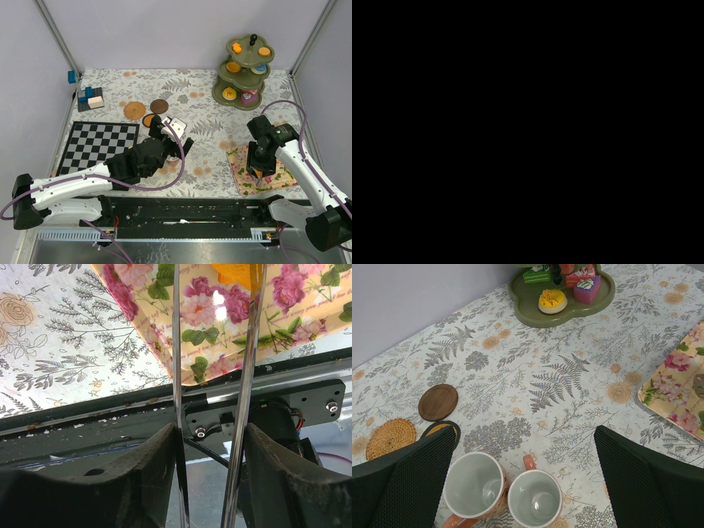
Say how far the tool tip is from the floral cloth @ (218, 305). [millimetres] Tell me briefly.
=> Something like 124 mm.
